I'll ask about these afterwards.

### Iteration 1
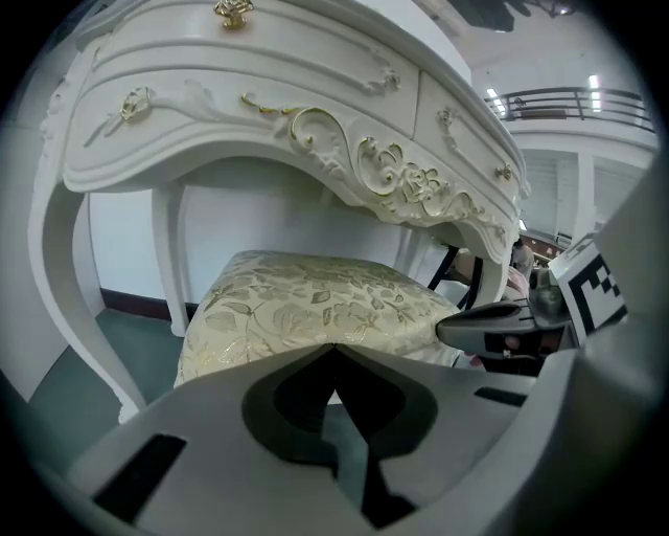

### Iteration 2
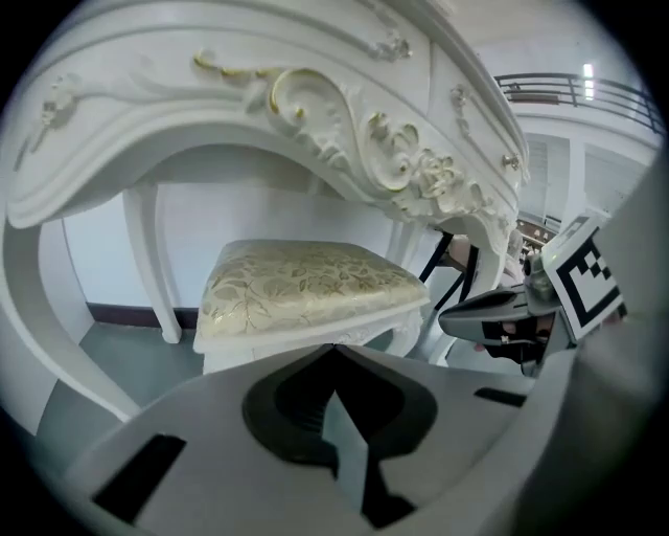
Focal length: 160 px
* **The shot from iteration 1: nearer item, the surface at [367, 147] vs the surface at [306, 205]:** The surface at [367, 147].
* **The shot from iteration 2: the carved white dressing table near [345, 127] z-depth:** 72 millimeters.
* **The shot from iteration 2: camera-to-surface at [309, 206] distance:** 510 millimeters.
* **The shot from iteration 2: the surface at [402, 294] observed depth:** 226 millimeters.
